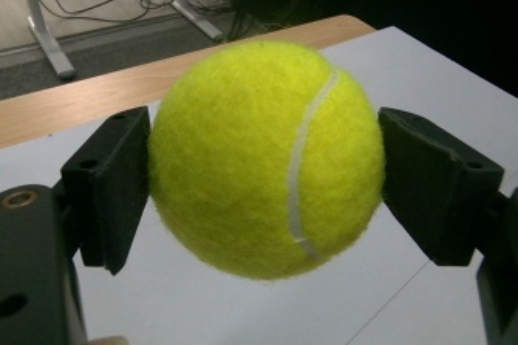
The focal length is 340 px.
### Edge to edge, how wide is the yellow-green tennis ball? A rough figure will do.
7 cm.

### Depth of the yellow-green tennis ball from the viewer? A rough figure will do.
8 cm.

